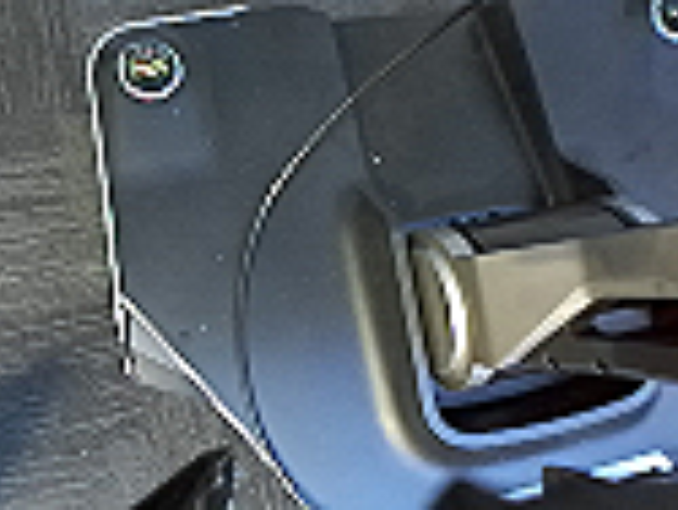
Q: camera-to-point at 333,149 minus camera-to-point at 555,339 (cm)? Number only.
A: 15.4
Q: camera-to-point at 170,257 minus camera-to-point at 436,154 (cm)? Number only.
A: -10.6
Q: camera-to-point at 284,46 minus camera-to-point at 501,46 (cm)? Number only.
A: -8.3
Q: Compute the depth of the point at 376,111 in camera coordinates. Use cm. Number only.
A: 49.6
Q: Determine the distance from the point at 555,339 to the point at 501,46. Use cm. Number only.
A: 36.9
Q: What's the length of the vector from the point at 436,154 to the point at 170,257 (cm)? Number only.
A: 27.5
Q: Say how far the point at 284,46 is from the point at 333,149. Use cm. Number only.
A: 11.0
